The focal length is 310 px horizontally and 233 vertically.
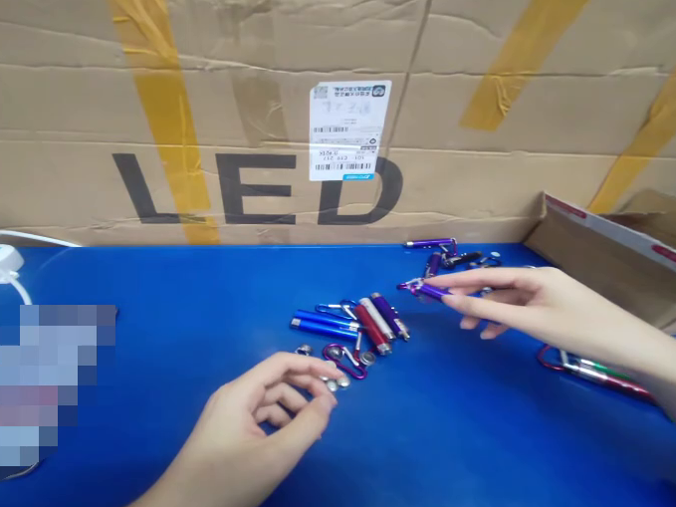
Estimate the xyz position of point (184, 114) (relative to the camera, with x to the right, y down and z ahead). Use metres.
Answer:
(-0.152, -0.182, 0.282)

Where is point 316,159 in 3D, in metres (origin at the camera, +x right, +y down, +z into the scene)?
(-0.025, -0.140, 0.343)

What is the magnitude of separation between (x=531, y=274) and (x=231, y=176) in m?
0.311

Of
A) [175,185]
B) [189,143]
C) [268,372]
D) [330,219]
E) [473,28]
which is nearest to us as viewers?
[268,372]

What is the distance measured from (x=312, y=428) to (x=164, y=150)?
13.75 inches

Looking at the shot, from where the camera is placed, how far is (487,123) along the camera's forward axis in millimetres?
340

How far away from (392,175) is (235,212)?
0.662 ft

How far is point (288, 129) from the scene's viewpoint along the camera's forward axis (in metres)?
0.312

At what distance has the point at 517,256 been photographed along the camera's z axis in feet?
1.536

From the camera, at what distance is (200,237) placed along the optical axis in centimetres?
41.3

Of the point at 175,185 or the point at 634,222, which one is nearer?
the point at 175,185

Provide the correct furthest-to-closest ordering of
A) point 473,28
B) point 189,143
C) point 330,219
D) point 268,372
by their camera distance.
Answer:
point 330,219 → point 189,143 → point 473,28 → point 268,372

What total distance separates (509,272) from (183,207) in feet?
1.159

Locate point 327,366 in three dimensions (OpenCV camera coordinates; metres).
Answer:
(-0.009, 0.095, 0.208)

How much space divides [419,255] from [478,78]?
0.899 ft

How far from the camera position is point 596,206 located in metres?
0.465

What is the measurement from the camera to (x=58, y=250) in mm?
388

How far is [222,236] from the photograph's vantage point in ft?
1.365

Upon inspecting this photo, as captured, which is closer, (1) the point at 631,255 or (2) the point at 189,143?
(2) the point at 189,143

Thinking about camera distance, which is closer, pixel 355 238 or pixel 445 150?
pixel 445 150

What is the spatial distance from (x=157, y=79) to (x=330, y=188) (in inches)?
8.77

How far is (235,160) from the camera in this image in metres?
0.331

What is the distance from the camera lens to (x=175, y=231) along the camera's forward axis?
400 millimetres
